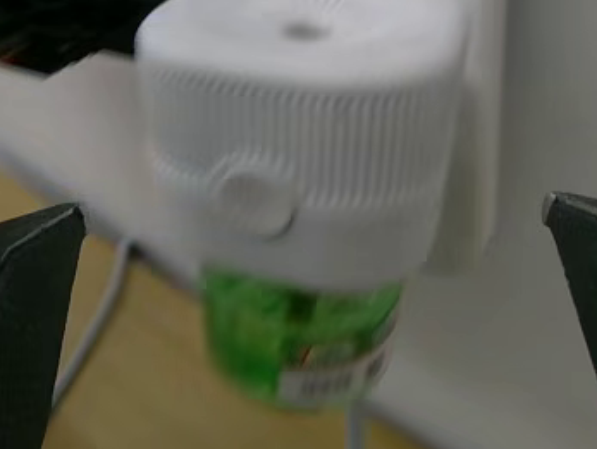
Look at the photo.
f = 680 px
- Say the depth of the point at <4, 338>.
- It's roughly 7.3 cm from the lens.
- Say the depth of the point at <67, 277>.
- It's roughly 9.5 cm from the lens.
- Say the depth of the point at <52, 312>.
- It's roughly 8.9 cm from the lens.
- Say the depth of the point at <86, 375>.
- It's roughly 43.6 cm from the lens.
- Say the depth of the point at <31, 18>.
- It's roughly 20.0 cm from the lens.
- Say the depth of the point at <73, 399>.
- It's roughly 42.5 cm from the lens.
